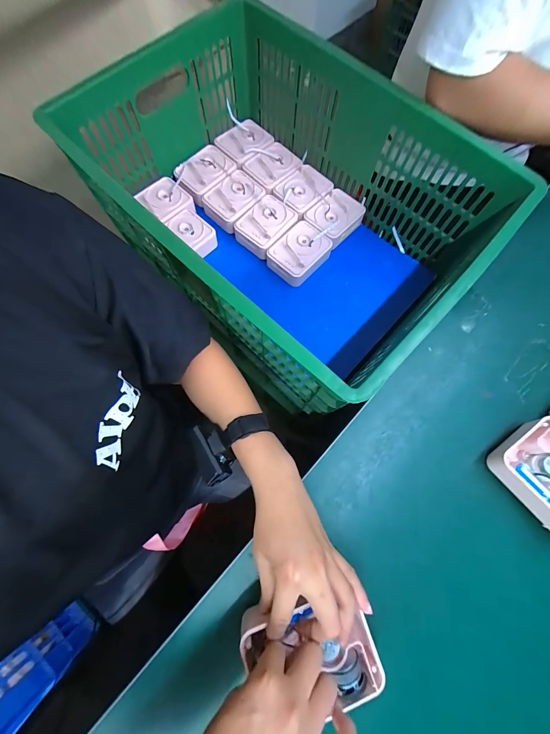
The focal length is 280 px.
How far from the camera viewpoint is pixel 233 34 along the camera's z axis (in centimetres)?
53.9

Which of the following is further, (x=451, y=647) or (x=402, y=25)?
(x=402, y=25)

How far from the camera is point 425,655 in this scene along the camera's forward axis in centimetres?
37.5

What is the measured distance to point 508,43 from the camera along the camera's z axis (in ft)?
1.419

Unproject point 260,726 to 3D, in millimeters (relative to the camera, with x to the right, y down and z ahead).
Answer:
(-11, 262, 207)

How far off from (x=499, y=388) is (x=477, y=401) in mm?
43

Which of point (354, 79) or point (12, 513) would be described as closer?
point (12, 513)

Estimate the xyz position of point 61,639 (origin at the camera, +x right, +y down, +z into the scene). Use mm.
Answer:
(-404, 515, 537)

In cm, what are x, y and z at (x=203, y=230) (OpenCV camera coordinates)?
(-15.7, -29.7, 62.2)

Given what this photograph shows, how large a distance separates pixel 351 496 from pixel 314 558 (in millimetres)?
115

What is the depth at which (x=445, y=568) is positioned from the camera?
404 mm

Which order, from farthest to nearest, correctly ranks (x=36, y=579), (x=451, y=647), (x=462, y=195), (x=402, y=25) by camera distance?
(x=402, y=25)
(x=462, y=195)
(x=451, y=647)
(x=36, y=579)

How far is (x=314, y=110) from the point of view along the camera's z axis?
0.615 m

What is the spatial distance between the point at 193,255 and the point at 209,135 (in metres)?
0.515

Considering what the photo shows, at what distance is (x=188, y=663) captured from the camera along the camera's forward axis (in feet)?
1.071

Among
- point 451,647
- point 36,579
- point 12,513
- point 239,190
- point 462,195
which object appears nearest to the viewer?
point 12,513

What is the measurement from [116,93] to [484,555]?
0.948 m

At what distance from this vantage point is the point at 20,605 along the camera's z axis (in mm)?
200

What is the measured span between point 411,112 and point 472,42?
0.354 ft

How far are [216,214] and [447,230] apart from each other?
1.613 ft

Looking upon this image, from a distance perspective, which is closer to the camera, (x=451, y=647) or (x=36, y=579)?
(x=36, y=579)

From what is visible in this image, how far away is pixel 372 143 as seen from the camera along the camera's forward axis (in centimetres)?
63.3

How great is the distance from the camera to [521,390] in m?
0.412
